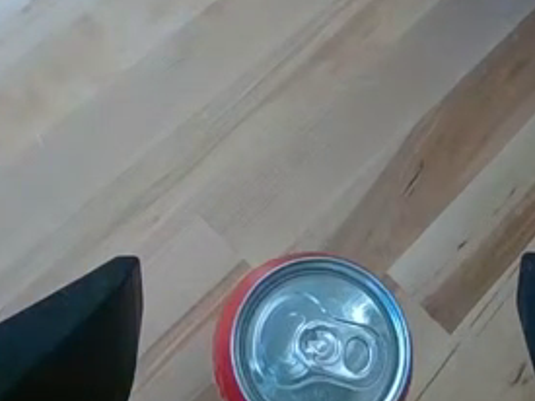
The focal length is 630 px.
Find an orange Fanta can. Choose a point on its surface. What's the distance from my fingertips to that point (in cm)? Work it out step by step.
Where the fingertips would meet: at (333, 289), depth: about 11.0 cm
Orange Fanta can: at (310, 353), depth: about 18.7 cm
Ahead = object depth - fingertip depth = 18.7 - 11.0 = 7.7 cm
Right of the fingertips: about 0.0 cm
Down from the fingertips: about 3.3 cm
Straight-line distance = sqrt(ahead^2 + right^2 + down^2) = sqrt(7.7^2 + 0.0^2 + 3.3^2) = 8.4 cm
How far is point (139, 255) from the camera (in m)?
0.315
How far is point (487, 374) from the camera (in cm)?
30.9
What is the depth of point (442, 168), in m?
0.345
